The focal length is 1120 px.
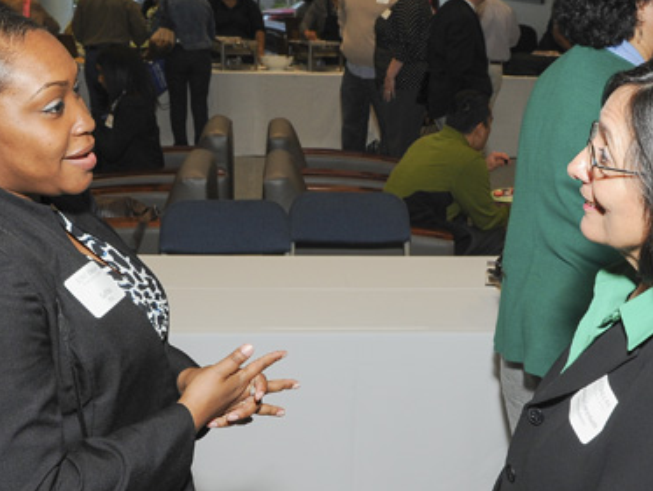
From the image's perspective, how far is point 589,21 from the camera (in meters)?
2.24

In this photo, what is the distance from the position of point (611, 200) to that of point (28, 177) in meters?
0.70

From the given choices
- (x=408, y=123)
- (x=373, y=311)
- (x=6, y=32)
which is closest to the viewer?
(x=6, y=32)

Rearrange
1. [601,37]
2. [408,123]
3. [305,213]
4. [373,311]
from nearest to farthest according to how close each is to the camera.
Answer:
[601,37], [373,311], [305,213], [408,123]

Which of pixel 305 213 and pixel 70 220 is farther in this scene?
pixel 305 213

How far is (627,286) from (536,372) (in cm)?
93

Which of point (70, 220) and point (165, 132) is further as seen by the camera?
point (165, 132)

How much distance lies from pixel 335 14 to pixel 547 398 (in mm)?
11882

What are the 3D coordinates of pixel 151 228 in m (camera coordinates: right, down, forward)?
(-0.77, -0.07, 5.05)

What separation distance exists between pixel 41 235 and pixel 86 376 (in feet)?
0.58

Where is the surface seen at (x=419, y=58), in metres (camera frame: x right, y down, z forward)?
(0.65, -1.29, 7.84)

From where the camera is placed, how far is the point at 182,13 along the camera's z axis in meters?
9.74

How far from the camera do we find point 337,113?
10.5m

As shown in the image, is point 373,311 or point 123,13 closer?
point 373,311

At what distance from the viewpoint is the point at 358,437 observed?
9.56ft

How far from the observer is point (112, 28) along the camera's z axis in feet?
30.2

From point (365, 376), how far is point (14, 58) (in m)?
1.67

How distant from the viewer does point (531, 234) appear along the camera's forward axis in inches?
88.5

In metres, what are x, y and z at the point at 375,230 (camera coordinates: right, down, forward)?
(0.20, -0.06, 4.47)

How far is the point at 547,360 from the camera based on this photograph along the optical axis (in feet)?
7.34

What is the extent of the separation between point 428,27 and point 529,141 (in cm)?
568

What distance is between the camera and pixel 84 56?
28.2ft

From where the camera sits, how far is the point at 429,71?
24.8ft
